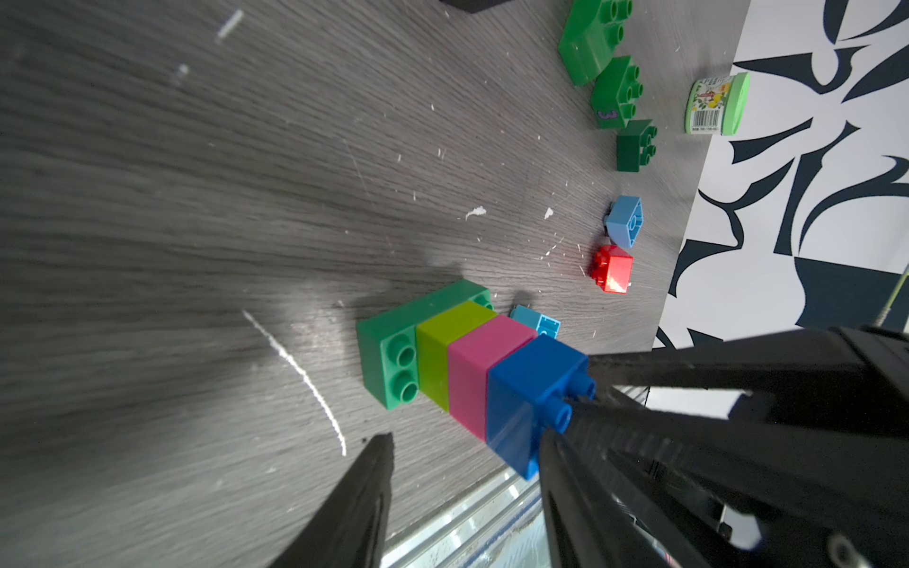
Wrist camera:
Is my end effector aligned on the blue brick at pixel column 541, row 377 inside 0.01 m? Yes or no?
no
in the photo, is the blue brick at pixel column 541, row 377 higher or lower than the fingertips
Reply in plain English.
The blue brick at pixel column 541, row 377 is higher in the photo.
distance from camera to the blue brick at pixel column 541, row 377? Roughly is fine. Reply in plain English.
About 0.10 m from the camera.
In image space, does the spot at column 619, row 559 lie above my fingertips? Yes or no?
No.
